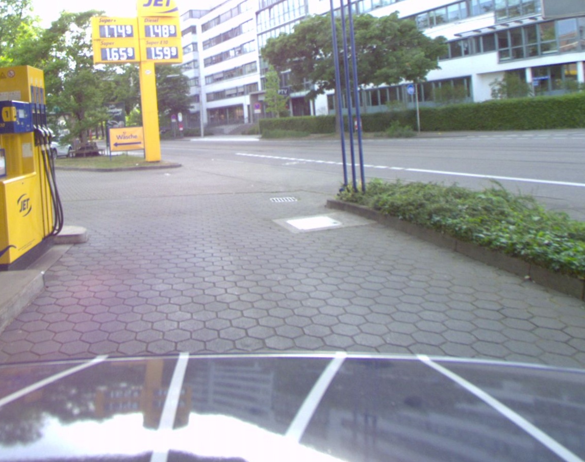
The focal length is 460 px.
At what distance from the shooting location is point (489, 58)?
38.3m

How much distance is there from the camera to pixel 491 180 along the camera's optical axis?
1322 cm

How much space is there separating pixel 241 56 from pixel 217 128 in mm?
11588

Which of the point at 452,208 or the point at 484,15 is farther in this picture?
the point at 484,15

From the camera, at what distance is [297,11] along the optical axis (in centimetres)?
5689

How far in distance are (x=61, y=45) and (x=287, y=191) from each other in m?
18.9

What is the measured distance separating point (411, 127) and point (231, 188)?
22.3m

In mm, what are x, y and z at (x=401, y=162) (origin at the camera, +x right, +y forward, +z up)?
(3712, 17862, 2541)

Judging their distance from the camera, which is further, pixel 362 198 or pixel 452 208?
pixel 362 198

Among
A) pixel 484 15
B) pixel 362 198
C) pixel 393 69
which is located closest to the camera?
pixel 362 198

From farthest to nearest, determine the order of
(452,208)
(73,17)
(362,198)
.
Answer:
(73,17) > (362,198) > (452,208)

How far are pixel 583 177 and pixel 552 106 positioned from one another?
17678 millimetres

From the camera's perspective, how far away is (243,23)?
65.0 meters

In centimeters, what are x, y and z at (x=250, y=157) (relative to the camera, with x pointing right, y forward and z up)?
(-222, 2372, 368)

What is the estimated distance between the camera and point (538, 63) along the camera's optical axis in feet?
118

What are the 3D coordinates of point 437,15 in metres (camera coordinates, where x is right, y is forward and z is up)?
(12.32, 40.82, 18.52)

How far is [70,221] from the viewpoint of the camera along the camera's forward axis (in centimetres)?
845

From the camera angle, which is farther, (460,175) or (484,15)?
(484,15)

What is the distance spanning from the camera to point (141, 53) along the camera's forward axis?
61.1 ft

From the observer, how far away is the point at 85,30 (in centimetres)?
2302

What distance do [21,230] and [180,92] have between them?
63952 millimetres

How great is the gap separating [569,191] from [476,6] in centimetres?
3682

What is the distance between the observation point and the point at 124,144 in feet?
71.3
